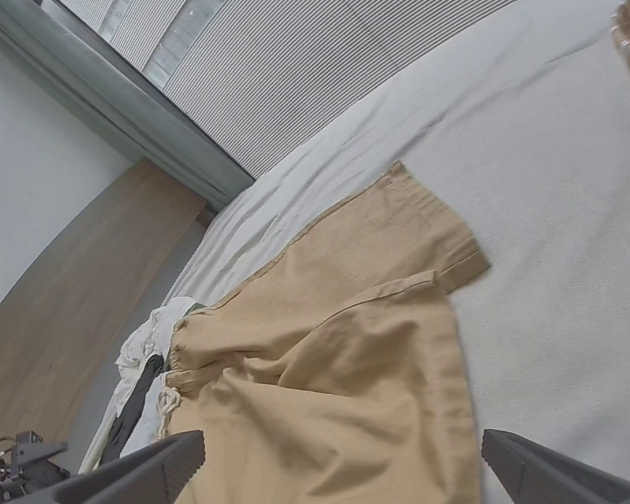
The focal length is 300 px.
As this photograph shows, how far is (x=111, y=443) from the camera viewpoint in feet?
1.462

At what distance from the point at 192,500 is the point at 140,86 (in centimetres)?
157.7

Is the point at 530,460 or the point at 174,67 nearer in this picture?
the point at 530,460

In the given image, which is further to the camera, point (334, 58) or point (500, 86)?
point (334, 58)

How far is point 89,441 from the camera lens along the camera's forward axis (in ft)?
2.269

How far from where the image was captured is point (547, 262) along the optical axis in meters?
0.154

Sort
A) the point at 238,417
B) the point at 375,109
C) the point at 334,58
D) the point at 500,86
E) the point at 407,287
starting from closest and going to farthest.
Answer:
1. the point at 407,287
2. the point at 238,417
3. the point at 500,86
4. the point at 375,109
5. the point at 334,58

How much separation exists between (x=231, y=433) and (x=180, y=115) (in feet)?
4.712

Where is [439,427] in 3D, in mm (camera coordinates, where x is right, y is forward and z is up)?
(66, 136, -94)

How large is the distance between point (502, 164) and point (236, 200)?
48.53 inches

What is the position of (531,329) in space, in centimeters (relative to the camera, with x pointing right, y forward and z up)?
(11.9, 13.7, -4.1)

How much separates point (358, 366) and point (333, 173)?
432mm

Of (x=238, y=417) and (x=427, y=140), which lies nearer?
(x=238, y=417)

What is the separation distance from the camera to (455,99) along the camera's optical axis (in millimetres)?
413

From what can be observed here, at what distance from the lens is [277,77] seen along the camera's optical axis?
116.7 centimetres

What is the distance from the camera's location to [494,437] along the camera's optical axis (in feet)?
0.235

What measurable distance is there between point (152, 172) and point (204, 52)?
1.944 ft

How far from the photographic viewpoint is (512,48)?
15.76 inches

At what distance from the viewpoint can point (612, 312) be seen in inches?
4.18

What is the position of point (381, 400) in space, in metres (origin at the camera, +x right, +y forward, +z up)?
(0.043, 0.180, -0.098)

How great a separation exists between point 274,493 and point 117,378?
946mm

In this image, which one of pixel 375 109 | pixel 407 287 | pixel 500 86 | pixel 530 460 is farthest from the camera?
pixel 375 109

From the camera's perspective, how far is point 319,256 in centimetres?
37.6
